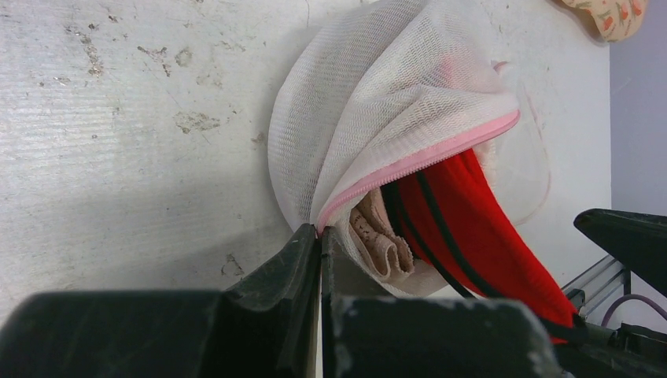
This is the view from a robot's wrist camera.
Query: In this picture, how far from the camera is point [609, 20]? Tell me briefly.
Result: The image puts point [609, 20] at a depth of 44.5 cm.
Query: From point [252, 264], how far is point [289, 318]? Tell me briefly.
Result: Point [252, 264] and point [289, 318] sit about 13.5 cm from each other.
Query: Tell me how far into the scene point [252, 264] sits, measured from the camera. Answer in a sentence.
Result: From where the picture was taken, point [252, 264] is about 19.4 cm away.
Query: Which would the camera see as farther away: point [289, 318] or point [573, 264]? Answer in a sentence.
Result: Between point [573, 264] and point [289, 318], the one that lies farther from the camera is point [573, 264].
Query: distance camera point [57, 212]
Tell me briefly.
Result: The depth of point [57, 212] is 14.2 cm.
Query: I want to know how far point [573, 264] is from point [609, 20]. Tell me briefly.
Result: The distance separating point [573, 264] and point [609, 20] is roughly 33.0 cm.
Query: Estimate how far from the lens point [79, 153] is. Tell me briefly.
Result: In camera coordinates, point [79, 153] has a depth of 14.6 cm.
